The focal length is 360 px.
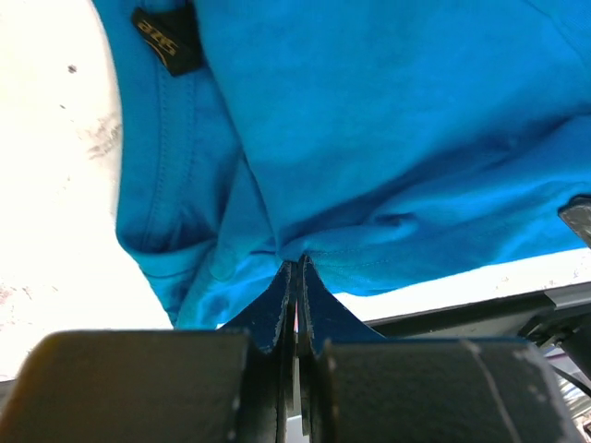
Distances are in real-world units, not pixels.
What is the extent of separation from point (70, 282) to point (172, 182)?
71 millimetres

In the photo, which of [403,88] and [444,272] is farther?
[444,272]

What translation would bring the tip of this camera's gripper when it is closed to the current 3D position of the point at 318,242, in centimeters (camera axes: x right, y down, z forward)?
(0.9, -1.1, 0.3)

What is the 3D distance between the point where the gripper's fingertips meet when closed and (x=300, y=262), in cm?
0.8

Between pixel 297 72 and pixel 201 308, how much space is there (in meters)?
0.108

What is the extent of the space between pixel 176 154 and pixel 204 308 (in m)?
0.074

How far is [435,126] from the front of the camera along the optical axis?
144 mm

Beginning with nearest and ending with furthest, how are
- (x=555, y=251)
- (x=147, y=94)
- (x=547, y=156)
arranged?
(x=147, y=94), (x=547, y=156), (x=555, y=251)

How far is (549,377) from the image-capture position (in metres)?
0.032

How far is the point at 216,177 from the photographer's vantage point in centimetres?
13.7

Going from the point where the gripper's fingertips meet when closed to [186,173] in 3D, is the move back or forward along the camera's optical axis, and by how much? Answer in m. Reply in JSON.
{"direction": "back", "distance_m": 0.018}

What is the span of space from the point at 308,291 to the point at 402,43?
0.278 ft

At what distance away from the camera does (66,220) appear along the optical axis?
0.442 ft

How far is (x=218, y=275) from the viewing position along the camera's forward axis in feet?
0.485

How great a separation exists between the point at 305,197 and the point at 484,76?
8.2 cm

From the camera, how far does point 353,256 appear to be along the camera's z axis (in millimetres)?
168

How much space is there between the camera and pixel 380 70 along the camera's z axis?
122mm

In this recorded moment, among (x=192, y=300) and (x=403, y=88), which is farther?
(x=192, y=300)

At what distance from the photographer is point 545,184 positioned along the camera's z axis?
0.532ft

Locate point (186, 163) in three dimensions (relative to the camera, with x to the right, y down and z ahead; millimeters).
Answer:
(-40, -21, 129)

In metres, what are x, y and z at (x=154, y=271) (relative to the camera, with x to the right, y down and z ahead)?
(-0.060, 0.020, 0.149)

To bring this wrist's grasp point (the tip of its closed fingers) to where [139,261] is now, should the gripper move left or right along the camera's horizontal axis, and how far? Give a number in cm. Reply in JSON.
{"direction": "left", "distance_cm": 6.3}

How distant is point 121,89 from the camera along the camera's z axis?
0.353 ft

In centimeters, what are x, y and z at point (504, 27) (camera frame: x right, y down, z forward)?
(7.1, -6.8, 12.4)

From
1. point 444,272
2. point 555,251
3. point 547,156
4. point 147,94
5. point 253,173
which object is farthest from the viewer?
point 555,251

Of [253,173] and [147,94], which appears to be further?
[253,173]

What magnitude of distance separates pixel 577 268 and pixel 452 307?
13.2 centimetres
